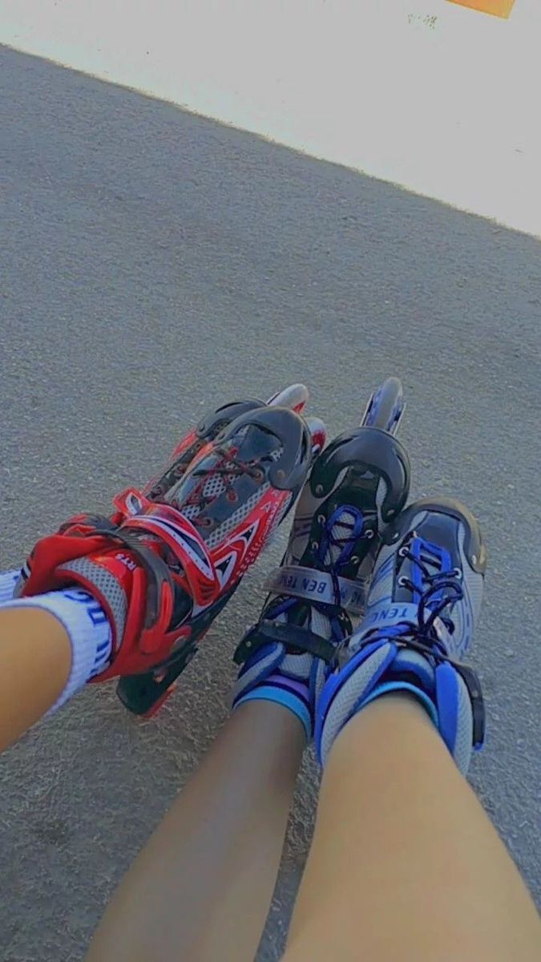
For my lab report, what is the width of the velcro ankle strap at pixel 317,588? -> around 0.03 m
What's the camera's distance to the plastic ankle buckle at pixel 284,639? -> around 1.42 m
What's the straight distance from the plastic ankle buckle at pixel 284,639 over to the velcro ankle strap at pixel 317,588? -> around 0.10 m
